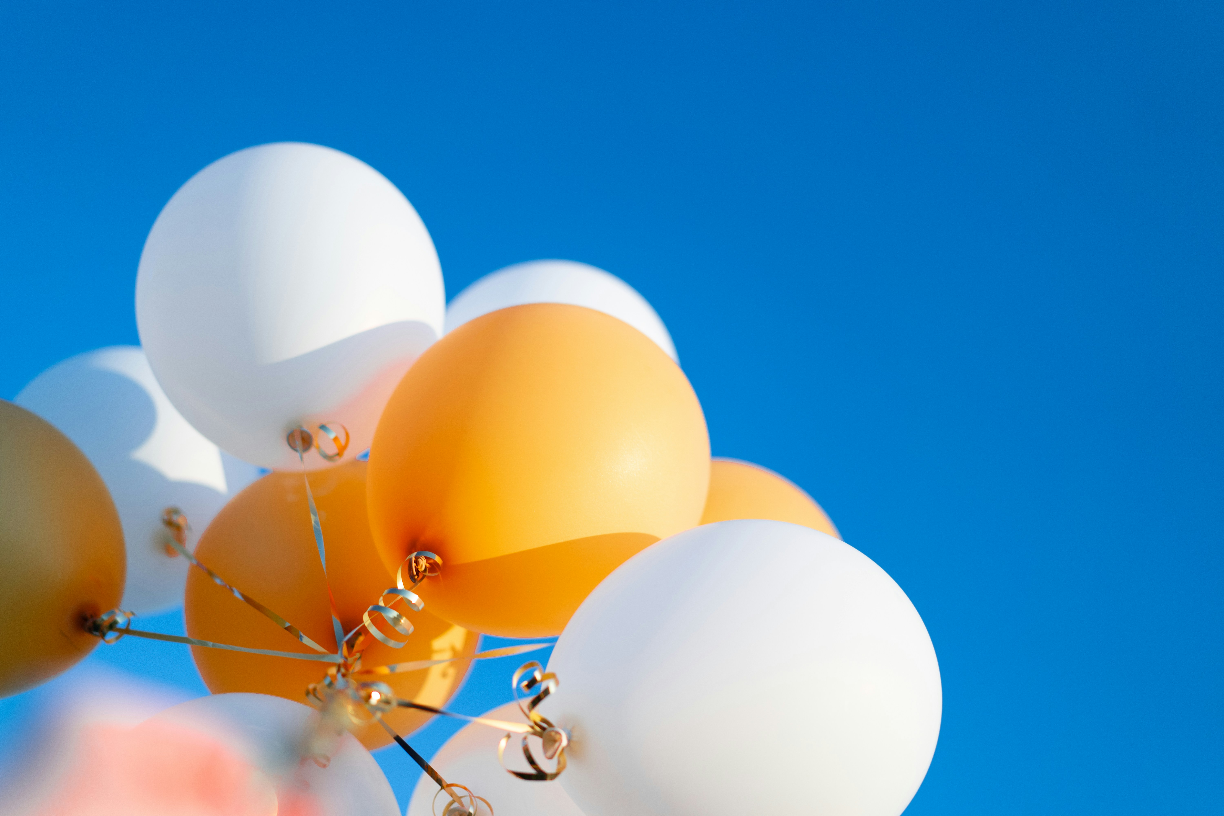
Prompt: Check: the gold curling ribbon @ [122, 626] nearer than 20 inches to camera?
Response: Nope.

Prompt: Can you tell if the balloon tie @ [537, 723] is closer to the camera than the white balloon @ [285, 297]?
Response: Yep.

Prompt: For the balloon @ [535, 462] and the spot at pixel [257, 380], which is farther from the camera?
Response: The spot at pixel [257, 380].

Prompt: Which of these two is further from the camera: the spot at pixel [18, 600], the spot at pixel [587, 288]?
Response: The spot at pixel [587, 288].

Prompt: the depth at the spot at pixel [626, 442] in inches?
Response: 33.9 inches.

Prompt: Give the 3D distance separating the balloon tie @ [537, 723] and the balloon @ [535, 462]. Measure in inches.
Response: 7.3 inches.

